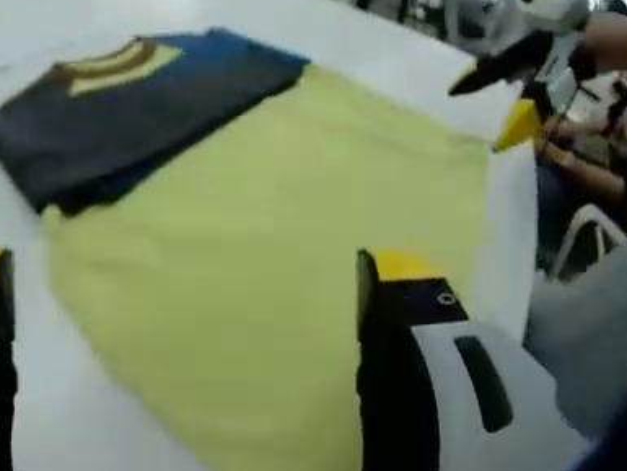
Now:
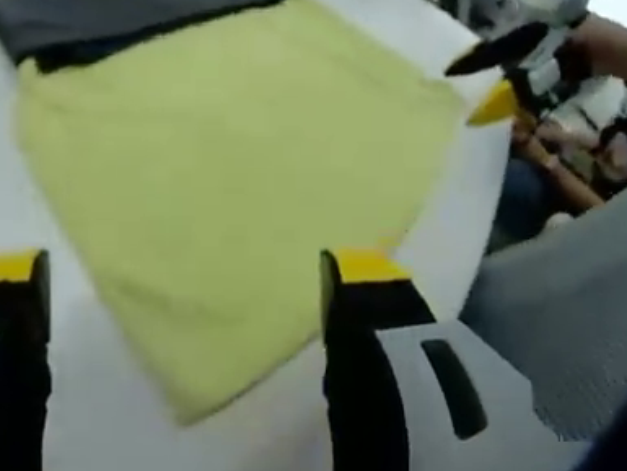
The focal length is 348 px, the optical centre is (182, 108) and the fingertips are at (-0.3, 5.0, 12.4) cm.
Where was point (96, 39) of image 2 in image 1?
[118, 170]
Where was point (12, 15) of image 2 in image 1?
[18, 142]
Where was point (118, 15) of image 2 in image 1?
[134, 133]
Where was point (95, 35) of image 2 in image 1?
[115, 165]
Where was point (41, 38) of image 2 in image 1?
[58, 176]
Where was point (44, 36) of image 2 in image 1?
[61, 174]
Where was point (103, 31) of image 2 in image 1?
[123, 160]
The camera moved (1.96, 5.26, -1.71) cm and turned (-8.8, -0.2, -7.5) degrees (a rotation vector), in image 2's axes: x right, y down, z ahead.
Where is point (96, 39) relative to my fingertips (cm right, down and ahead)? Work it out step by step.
Same point in image 1: (118, 170)
Lens distortion: small
With the camera's turn undone = (118, 170) rotated by (8.8, 0.2, 7.5) degrees = (116, 107)
Shift in y = 107 - 39 = 68 px
Pixels from centre = 107 - 108 = -1 px
Depth = (focal length · move down - pixels from centre · move ahead) / shift = (348 · 5.26 - (-1) · (-1.71)) / 68 = (1830.48 - 1.71) / 68 = 1828.77 / 68 = 26.9 cm
Right of the camera ≈ -6.9 cm
Down from the camera ≈ -5.5 cm
From the fingertips = (right, down, depth) - fingertips = (-6.9, -5.5, 26.9) - (-0.3, 5.0, 12.4) = (-6.6, -10.5, 14.5) cm
If I closed now, would that point be between the fingertips? no
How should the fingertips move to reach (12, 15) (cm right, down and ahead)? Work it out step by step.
Same point in image 1: (18, 142)
Lens distortion: too large to triangulate
Depth ≈ 28.4 cm
Right of the camera ≈ -15.7 cm
Down from the camera ≈ -8.5 cm
From the fingertips = (right, down, depth) - fingertips = (-15.7, -8.5, 28.4) - (-0.3, 5.0, 12.4) = (-15.4, -13.5, 16.0) cm
If I closed now, would that point be between the fingertips? no
